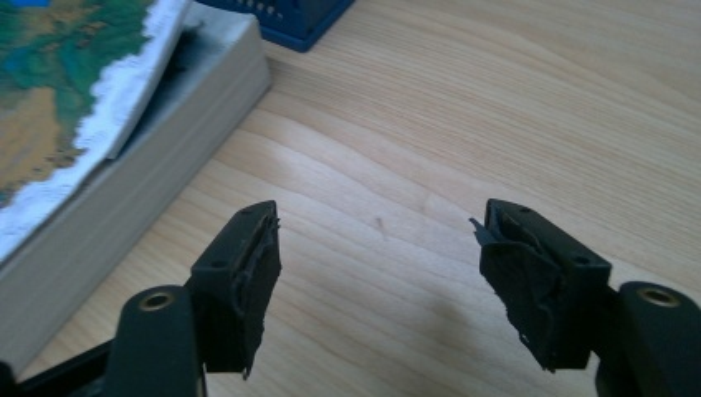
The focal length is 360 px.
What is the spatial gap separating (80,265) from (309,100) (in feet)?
0.364

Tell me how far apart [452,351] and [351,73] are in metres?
0.132

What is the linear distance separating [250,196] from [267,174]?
0.46 inches

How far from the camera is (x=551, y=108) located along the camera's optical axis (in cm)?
16.5

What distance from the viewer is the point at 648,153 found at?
0.152 meters

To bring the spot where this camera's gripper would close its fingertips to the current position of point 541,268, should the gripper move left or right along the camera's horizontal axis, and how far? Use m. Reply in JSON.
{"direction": "right", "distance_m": 0.029}

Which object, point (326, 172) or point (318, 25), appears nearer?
point (326, 172)

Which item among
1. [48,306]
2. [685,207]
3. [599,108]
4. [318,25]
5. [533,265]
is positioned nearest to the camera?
[533,265]

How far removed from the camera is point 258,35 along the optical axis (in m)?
0.150

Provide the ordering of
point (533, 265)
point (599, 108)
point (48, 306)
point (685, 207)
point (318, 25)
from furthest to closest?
1. point (318, 25)
2. point (599, 108)
3. point (685, 207)
4. point (48, 306)
5. point (533, 265)

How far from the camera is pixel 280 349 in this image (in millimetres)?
115

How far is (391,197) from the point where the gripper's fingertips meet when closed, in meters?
0.032

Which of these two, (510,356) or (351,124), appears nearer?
(510,356)

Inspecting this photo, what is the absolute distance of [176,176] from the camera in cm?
13.8

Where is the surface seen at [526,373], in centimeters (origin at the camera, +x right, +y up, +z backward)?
(5.4, -5.4, -11.0)

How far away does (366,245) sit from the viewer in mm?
133

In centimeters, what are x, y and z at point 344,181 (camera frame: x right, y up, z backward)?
(-0.2, 0.7, -14.7)

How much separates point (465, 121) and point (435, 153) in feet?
0.077

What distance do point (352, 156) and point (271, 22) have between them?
0.296ft

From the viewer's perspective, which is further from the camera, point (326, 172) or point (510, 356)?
point (326, 172)

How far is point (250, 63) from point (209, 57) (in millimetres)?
21

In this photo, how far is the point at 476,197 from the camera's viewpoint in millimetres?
142

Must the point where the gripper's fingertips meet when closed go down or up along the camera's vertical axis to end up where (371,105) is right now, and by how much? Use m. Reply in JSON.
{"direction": "up", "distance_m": 0.050}

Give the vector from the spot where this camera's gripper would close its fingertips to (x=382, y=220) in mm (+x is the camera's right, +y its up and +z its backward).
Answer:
(4, -2, -25)

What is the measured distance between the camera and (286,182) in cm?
14.7

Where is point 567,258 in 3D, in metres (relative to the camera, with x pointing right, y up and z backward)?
(0.040, -0.011, -0.066)

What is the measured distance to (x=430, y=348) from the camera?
0.114m
